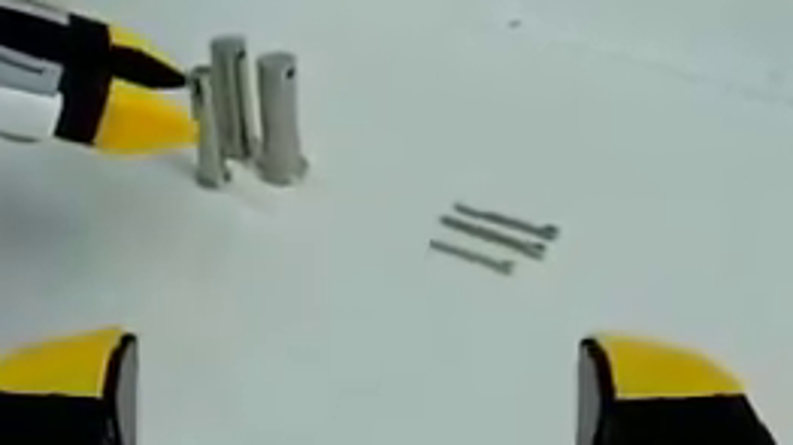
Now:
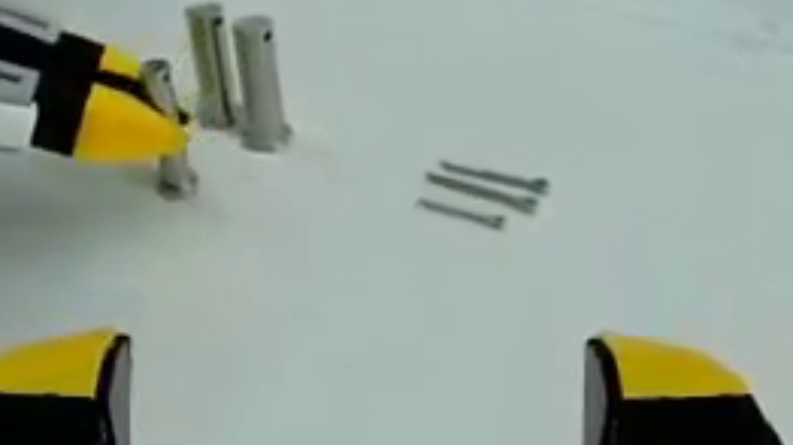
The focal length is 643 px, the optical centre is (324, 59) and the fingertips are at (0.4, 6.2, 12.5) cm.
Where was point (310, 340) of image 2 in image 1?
[319, 370]
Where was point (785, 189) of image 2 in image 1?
[786, 241]
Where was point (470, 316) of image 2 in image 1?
[477, 356]
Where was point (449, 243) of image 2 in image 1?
[459, 286]
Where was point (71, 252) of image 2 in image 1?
[82, 257]
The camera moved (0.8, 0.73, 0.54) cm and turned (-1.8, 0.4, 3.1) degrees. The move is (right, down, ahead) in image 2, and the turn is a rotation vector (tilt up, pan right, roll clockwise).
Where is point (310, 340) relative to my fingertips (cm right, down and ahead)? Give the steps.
Same point in image 1: (319, 370)
Lens distortion: too large to triangulate
Estimated depth ≈ 21.0 cm
Right of the camera ≈ -0.5 cm
Down from the camera ≈ 9.9 cm
From the fingertips = (right, down, depth) − fingertips = (-0.5, 9.9, 21.0) − (0.4, 6.2, 12.5) = (-0.9, 3.7, 8.5) cm
Is that point where the fingertips would close? no
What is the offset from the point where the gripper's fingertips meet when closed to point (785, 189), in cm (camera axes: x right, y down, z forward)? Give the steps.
Same point in image 1: (786, 241)
Lens distortion: too large to triangulate
Estimated depth ≈ 24.9 cm
Right of the camera ≈ 22.4 cm
Down from the camera ≈ 6.3 cm
From the fingertips = (right, down, depth) − fingertips = (22.4, 6.3, 24.9) − (0.4, 6.2, 12.5) = (22.0, 0.1, 12.4) cm
Is that point where the fingertips would close? no
